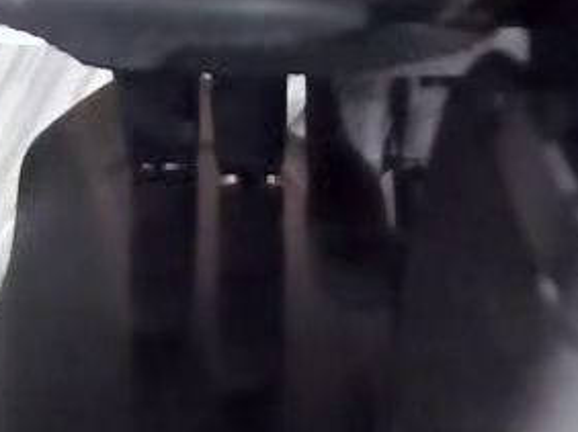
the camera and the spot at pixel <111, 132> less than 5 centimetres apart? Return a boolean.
False
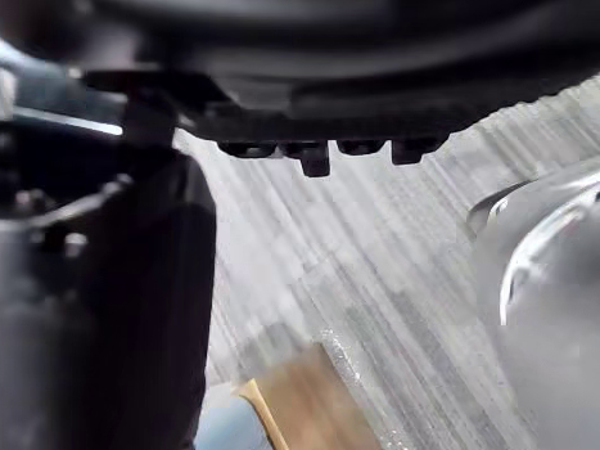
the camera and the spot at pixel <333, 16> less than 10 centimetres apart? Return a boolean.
True
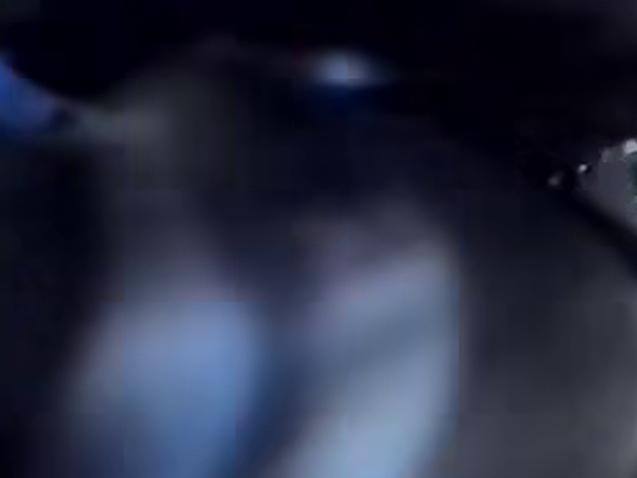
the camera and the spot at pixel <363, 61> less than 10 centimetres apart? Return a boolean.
True
